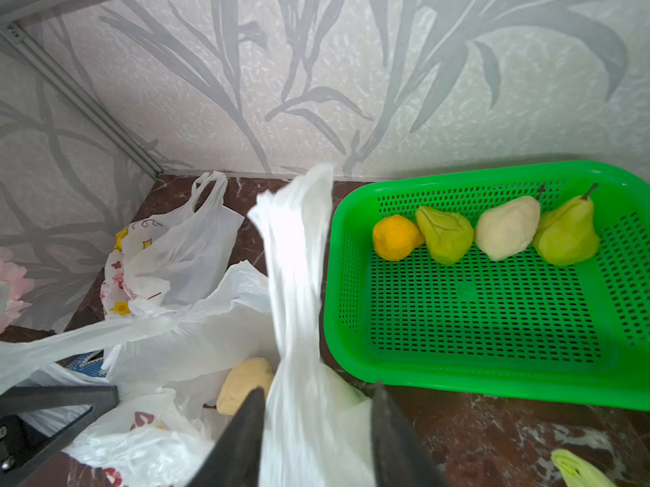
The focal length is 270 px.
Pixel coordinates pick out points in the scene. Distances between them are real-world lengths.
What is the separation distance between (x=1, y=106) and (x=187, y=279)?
1.590 ft

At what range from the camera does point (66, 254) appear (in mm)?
641

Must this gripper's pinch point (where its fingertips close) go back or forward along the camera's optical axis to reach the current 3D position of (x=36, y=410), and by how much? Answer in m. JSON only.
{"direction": "forward", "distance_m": 0.088}

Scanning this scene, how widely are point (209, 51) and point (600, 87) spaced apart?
0.558 meters

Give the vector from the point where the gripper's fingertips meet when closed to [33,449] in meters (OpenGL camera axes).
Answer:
(-0.207, -0.087, -0.093)

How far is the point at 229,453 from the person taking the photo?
65mm

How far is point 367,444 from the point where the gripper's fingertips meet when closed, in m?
0.102

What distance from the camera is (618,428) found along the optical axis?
314mm

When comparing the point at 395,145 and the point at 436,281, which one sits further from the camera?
the point at 395,145

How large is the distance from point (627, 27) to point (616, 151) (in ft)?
0.570

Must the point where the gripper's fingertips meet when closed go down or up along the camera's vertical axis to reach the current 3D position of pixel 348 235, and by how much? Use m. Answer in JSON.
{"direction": "up", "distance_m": 0.063}

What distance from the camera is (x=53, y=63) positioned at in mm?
556

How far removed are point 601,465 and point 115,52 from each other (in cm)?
91.1

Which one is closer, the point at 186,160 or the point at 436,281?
the point at 436,281

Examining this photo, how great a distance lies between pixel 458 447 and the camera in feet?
1.112

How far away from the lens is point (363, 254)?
47.2cm

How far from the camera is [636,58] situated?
12.76 inches

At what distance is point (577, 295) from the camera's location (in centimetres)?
37.4

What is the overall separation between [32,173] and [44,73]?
7.79 inches

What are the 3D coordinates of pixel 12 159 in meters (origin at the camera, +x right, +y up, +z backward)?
(-0.644, 0.162, -0.540)

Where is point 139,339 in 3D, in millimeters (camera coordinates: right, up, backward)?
(-159, -76, -228)

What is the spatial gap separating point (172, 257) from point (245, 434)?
57.1 centimetres

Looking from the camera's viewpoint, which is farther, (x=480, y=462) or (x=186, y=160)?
(x=186, y=160)

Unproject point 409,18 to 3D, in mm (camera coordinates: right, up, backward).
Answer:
(105, 263, -349)

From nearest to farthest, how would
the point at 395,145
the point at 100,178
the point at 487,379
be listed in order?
the point at 487,379
the point at 395,145
the point at 100,178

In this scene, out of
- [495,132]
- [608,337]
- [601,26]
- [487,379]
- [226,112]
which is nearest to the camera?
[487,379]

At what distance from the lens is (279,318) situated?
0.346 ft
